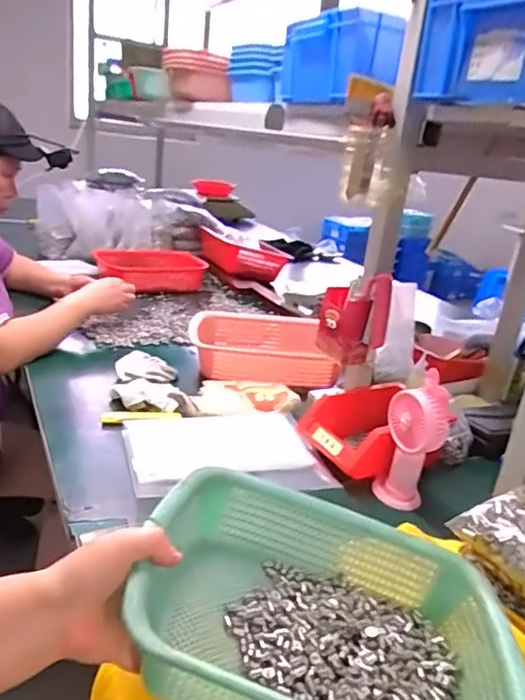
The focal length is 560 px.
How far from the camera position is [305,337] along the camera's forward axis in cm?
118.4

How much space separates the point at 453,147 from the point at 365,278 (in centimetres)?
21.8

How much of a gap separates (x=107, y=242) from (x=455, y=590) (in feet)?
5.468

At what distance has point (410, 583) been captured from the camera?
53.7cm

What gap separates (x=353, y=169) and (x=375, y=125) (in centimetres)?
5.9

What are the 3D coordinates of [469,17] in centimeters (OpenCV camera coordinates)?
(22.2, -35.7, 60.2)

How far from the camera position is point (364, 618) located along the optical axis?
49.3 cm

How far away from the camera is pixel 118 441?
79.8cm

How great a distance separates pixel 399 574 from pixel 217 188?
246.0 centimetres

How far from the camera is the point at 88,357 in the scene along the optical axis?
3.688ft

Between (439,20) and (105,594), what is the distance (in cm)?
68.1

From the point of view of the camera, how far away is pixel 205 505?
51.1 cm

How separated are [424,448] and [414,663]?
26.0 cm

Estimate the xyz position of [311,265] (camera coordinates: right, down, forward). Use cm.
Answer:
(19.8, -34.1, 226.8)

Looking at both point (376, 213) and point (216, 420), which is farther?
point (216, 420)

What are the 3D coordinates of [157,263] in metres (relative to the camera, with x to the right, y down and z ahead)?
(-0.288, -0.237, 1.544)

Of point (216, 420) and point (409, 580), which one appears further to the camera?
point (216, 420)

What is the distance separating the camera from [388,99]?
72.6 cm

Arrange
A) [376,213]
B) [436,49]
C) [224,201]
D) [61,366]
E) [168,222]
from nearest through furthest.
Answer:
[436,49], [376,213], [61,366], [168,222], [224,201]

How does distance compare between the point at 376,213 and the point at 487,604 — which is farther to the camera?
the point at 376,213

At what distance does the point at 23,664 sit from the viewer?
1.131ft

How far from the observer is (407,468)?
0.717 metres

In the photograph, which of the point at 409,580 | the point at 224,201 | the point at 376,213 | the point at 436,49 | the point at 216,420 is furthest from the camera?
the point at 224,201
